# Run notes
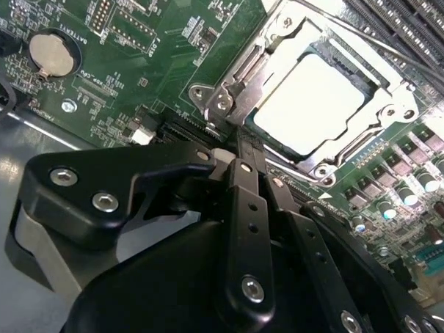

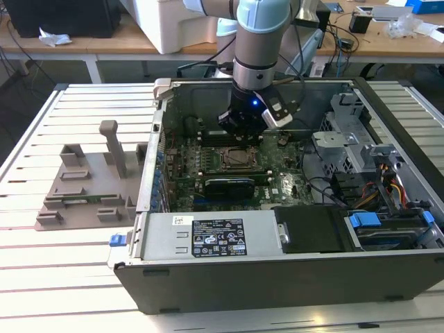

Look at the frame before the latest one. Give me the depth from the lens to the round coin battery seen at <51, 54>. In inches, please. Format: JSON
{"value_in": 5.3}

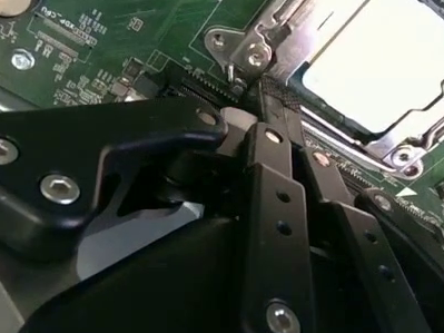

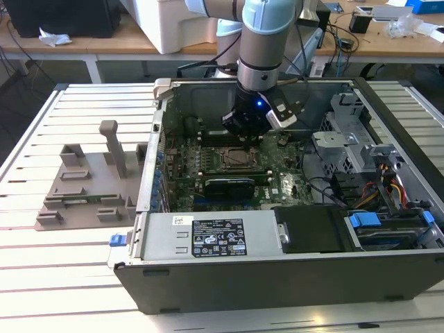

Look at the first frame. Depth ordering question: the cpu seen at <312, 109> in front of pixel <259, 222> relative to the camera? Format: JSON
{"value": false}

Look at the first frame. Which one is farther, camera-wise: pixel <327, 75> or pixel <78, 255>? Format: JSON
{"value": "pixel <327, 75>"}

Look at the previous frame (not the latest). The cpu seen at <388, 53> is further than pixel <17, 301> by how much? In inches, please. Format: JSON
{"value_in": 2.8}

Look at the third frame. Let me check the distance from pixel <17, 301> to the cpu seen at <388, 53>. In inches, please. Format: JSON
{"value_in": 4.8}

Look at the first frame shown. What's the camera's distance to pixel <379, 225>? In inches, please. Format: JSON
{"value_in": 7.9}

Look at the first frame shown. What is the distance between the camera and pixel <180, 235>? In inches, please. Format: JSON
{"value_in": 3.2}

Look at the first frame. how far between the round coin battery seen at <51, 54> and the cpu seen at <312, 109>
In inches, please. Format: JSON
{"value_in": 5.0}

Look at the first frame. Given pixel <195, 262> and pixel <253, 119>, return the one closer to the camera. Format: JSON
{"value": "pixel <195, 262>"}

